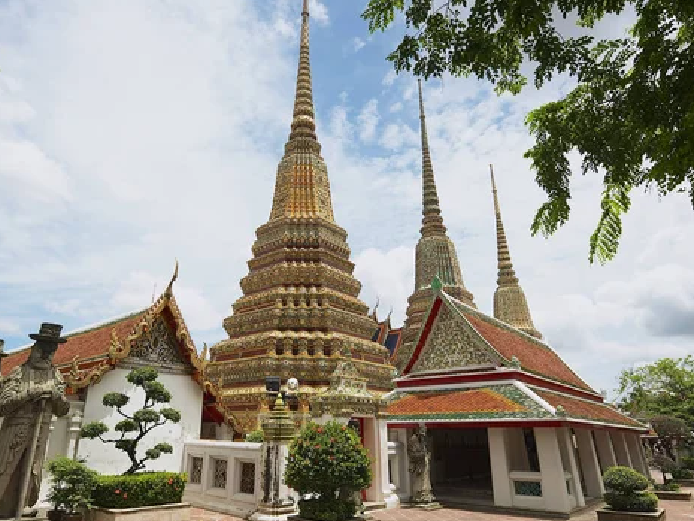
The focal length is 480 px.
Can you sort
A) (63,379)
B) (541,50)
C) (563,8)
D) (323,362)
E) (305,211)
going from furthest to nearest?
(305,211) → (323,362) → (63,379) → (541,50) → (563,8)

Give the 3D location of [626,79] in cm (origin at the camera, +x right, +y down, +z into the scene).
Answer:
(256, -167, 465)

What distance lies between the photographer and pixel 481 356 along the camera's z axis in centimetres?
1573

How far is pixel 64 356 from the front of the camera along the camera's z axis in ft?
43.3

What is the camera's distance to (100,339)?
13.0 meters

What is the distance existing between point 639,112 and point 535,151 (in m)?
1.22

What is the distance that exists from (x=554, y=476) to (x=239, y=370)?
11.4 m

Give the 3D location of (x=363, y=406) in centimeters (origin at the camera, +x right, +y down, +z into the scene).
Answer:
(36, 344, 1143)

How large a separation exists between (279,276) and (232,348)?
3.61m

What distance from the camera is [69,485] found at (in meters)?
8.28

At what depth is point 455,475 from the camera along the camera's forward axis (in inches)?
734

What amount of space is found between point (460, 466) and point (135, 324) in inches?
533

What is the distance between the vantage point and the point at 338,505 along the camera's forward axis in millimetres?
8754

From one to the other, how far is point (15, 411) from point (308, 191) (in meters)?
17.8

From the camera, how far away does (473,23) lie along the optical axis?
4.29 meters

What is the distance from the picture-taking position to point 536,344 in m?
22.4

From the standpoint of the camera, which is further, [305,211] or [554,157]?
[305,211]

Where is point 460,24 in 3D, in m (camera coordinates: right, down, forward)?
(1.12, -2.35, 4.89)

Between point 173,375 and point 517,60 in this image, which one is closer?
point 517,60

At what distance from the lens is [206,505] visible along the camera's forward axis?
10.9 metres

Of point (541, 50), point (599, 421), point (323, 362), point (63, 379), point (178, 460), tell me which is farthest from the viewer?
point (323, 362)

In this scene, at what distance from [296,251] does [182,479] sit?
1287 centimetres
